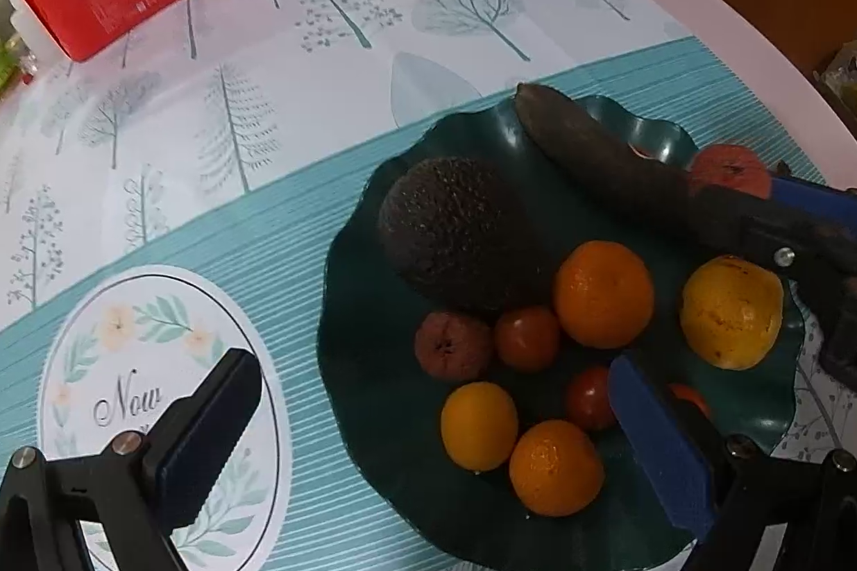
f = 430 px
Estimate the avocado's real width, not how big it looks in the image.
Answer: Maybe 5.6 cm.
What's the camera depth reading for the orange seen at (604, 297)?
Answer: The depth is 15.8 cm.
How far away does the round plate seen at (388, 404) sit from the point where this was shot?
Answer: Its depth is about 16.8 cm.
